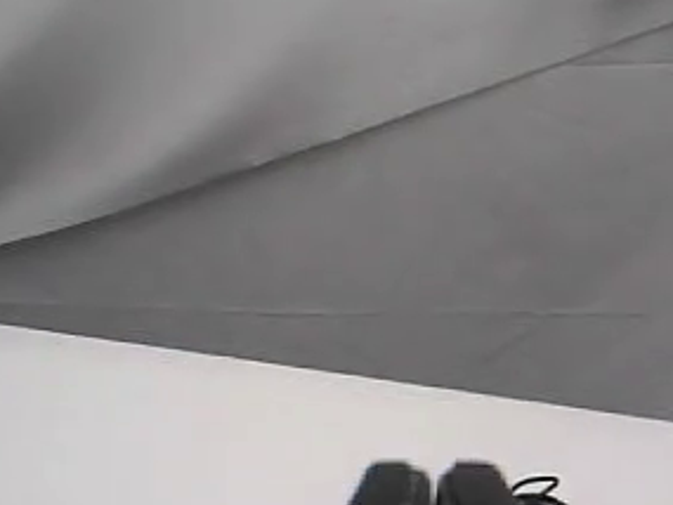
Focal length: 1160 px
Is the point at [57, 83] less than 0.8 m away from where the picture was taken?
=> No.
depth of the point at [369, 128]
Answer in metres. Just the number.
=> 1.021
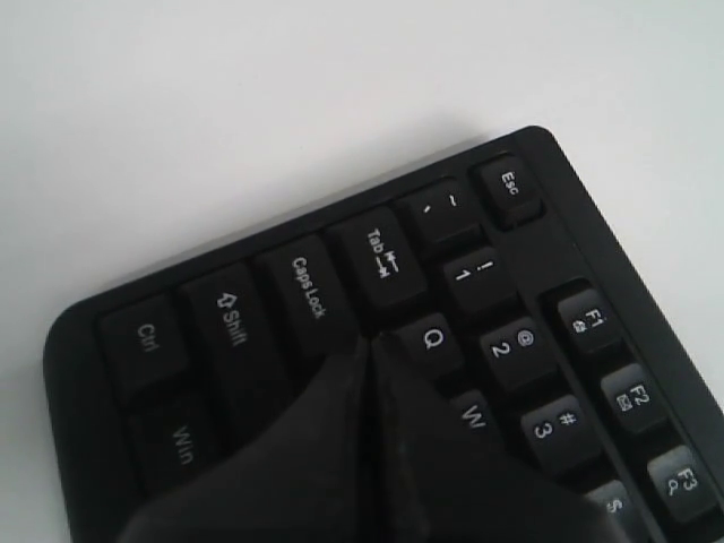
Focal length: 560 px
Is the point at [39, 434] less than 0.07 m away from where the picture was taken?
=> No.
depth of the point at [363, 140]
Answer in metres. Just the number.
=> 0.164
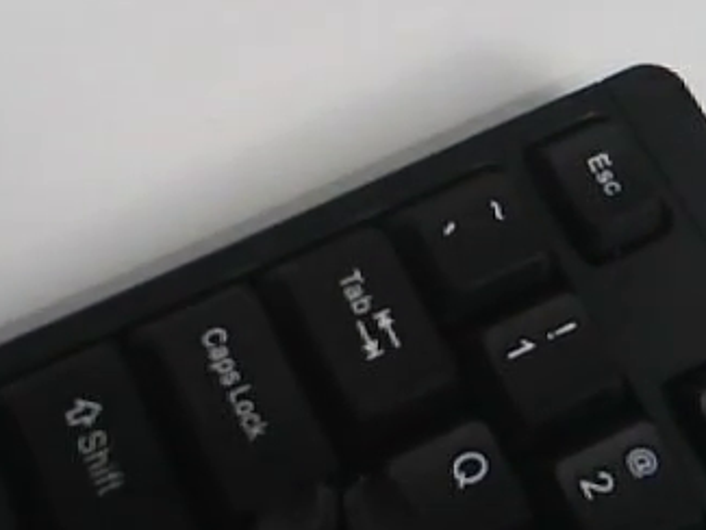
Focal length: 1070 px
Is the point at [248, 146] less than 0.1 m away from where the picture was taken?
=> No.
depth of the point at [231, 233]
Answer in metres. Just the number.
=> 0.160
